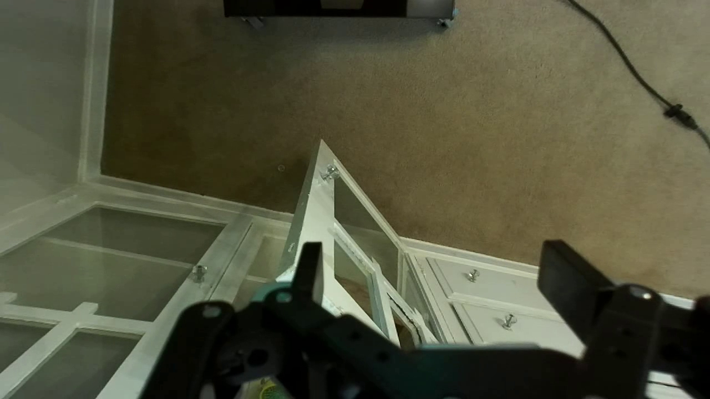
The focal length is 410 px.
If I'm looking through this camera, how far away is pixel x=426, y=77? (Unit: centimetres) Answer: 116.3 centimetres.
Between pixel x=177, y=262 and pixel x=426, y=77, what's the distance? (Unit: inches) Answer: 32.4 inches.
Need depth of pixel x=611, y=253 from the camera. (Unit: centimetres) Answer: 136.7 centimetres.
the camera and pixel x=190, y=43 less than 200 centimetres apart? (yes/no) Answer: Yes.
